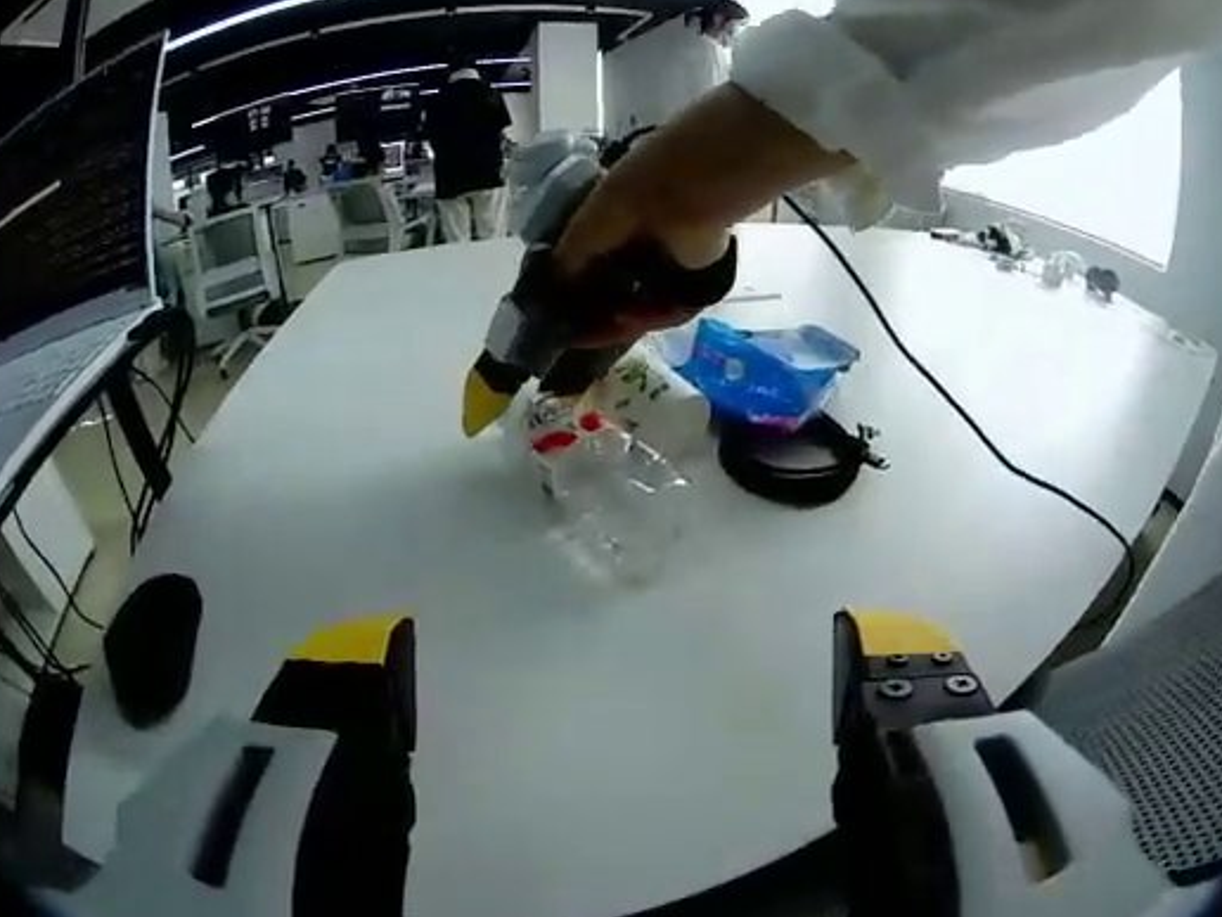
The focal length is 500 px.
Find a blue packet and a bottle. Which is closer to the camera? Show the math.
Blue packet: pixel (775, 380), depth: about 37.5 cm
Bottle: pixel (621, 498), depth: about 26.6 cm
Depths: 26.6 < 37.5
Closer: bottle
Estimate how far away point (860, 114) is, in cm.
15.9
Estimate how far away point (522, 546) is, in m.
0.28
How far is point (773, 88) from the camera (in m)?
0.17
